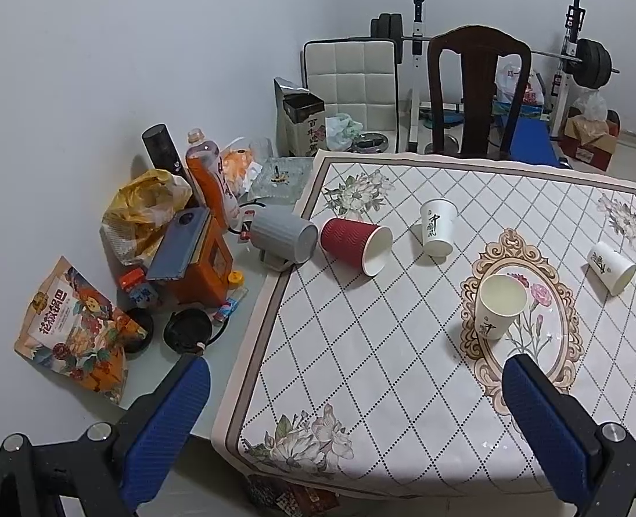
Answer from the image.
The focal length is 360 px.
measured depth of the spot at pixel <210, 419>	47.9 centimetres
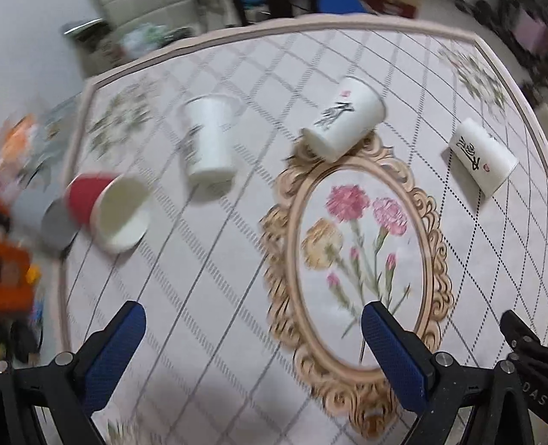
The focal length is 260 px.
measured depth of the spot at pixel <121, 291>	28.2 centimetres
